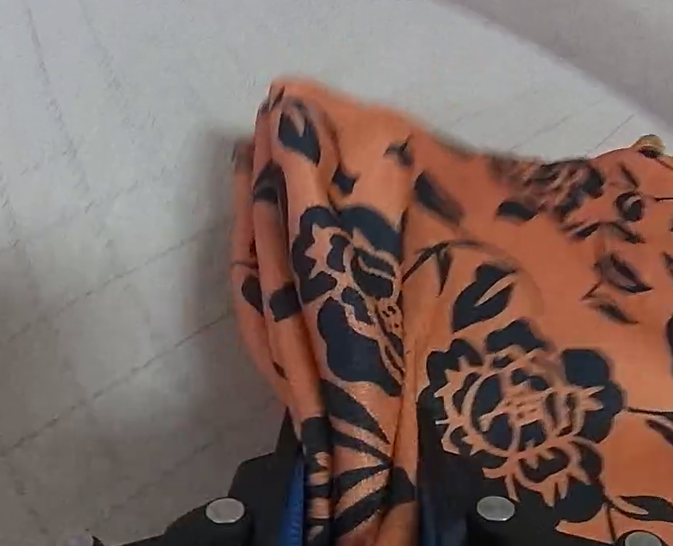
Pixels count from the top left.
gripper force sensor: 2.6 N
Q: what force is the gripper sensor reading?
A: the gripper force sensor reads 2.6 N.
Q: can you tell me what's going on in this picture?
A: a black gripper is holding a bunched-up piece of orange cloth with dark flowers and leaves above a pale surface with faint lines.
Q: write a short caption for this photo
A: gripper pinching patterned fabric
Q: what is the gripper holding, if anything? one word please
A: cloth
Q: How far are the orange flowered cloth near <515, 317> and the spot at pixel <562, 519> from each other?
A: 68 millimetres
